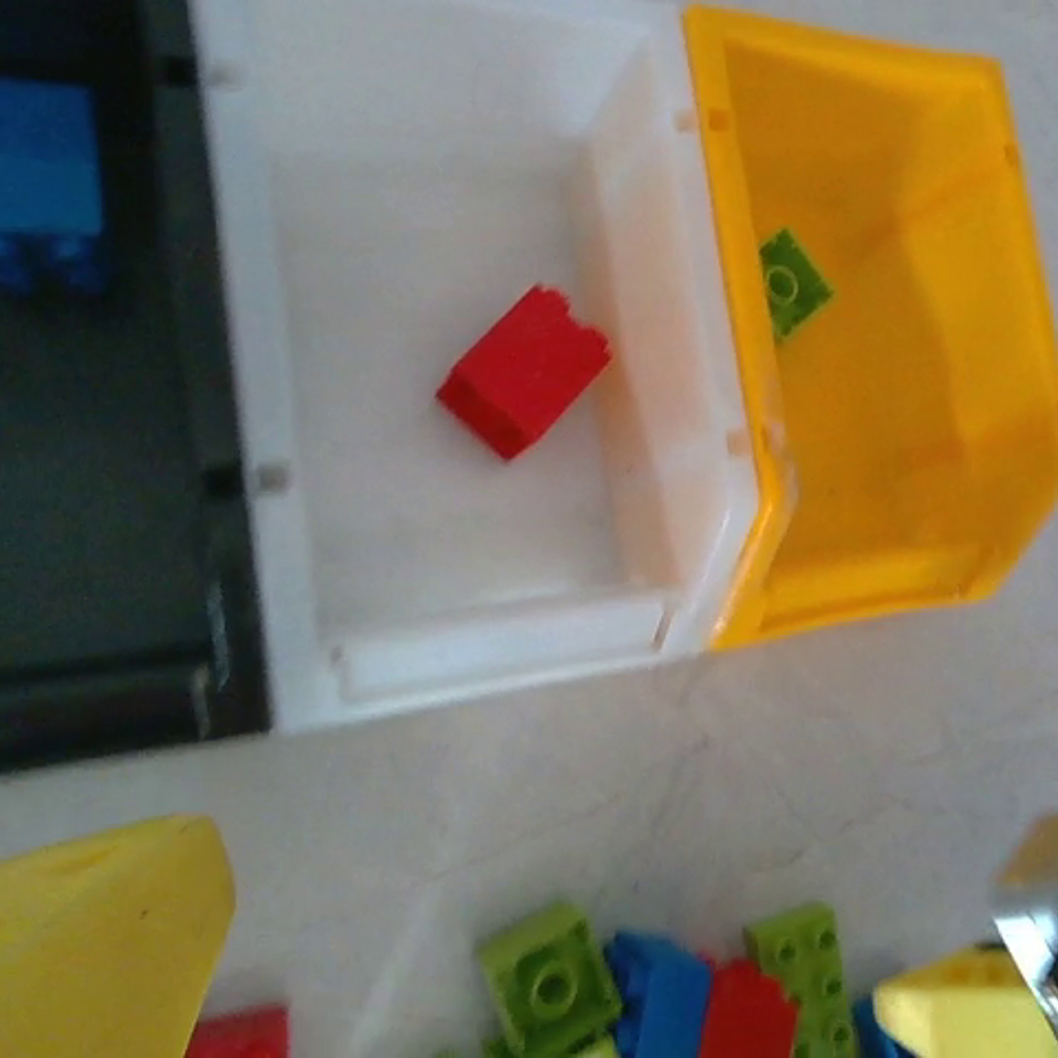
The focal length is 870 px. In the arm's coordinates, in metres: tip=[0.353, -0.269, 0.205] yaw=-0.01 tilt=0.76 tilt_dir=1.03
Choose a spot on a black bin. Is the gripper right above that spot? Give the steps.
Black bin: at (95, 508)
Spot straight below the gripper: (385, 754)
Offset right in the picture ≈ -0.081 m
Offset up in the picture ≈ 0.067 m
Picture right, in the arm's axes = (cos(yaw), sin(yaw)) = (cos(-0.01), sin(-0.01)) = (1.000, -0.010)
Picture up, in the arm's axes = (-sin(yaw), cos(yaw)) = (0.010, 1.000)
Move = offset right × picture right + offset up × picture up = -0.081 × (1.000, -0.010) + 0.067 × (0.010, 1.000) = (-0.080, 0.068) m
Goal = tip + move = (0.353, -0.269) + (-0.080, 0.068) = (0.273, -0.201) m
Length of the move = √((-0.080)² + 0.068²) = 0.105 m
Lined up (within 0.02 m)? 0.105 ≥ 0.02, so no
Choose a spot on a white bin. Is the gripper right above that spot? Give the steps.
White bin: at (402, 574)
Spot straight below the gripper: (385, 754)
Offset right in the picture ≈ 0.001 m
Offset up in the picture ≈ 0.053 m
Picture right, in the arm's axes = (cos(yaw), sin(yaw)) = (cos(-0.01), sin(-0.01)) = (1.000, -0.010)
Picture up, in the arm's axes = (-sin(yaw), cos(yaw)) = (0.010, 1.000)
Move = offset right × picture right + offset up × picture up = 0.001 × (1.000, -0.010) + 0.053 × (0.010, 1.000) = (0.002, 0.053) m
Goal = tip + move = (0.353, -0.269) + (0.002, 0.053) = (0.355, -0.216) m
Length of the move = √(0.002² + 0.053²) = 0.053 m
Lined up (within 0.02 m)? 0.053 ≥ 0.02, so no
